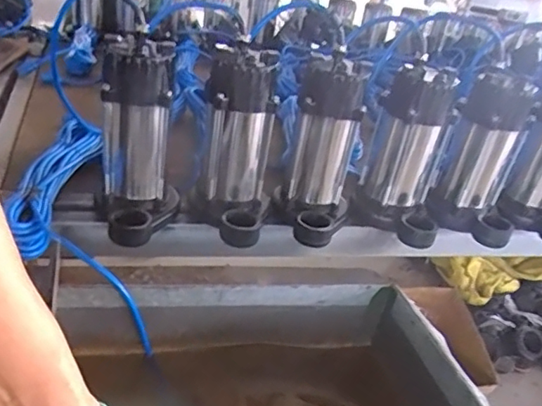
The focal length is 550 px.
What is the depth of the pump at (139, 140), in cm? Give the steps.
Opposite edges: (139, 34), (138, 247)
Physical span: about 27.7 cm
Span in the image = sqrt((139 - 138)^2 + (247 - 34)^2) = 213 px
Depth = focal length * physical span / span in the image = 550 * 27.7 / 213 = 71.5 cm
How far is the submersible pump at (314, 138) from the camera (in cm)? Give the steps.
Opposite edges: (343, 55), (300, 243)
Physical span: about 27.6 cm
Span in the image = sqrt((343 - 300)^2 + (243 - 55)^2) = 193 px
Depth = focal length * physical span / span in the image = 550 * 27.6 / 193 = 78.7 cm
